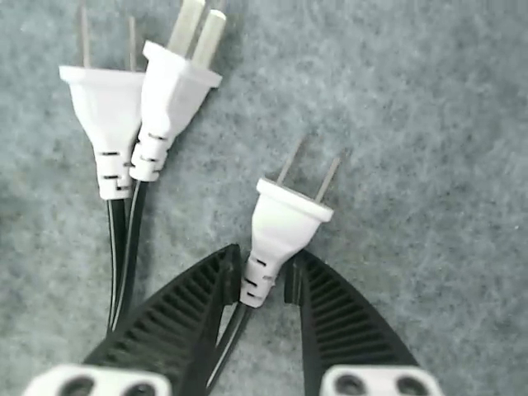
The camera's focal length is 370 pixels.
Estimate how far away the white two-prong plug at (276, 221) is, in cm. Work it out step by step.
True span ≈ 2.0 cm
Edge pixels: (251, 218), (316, 228)
Apparent span = √((316 − 251)² + (228 − 218)²) = 66 px
Depth = focal length × true span ÷ apparent span = 370 × 2.0 ÷ 66 = 11.2 cm
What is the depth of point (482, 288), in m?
0.129
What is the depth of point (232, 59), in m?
0.124
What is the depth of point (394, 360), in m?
0.081
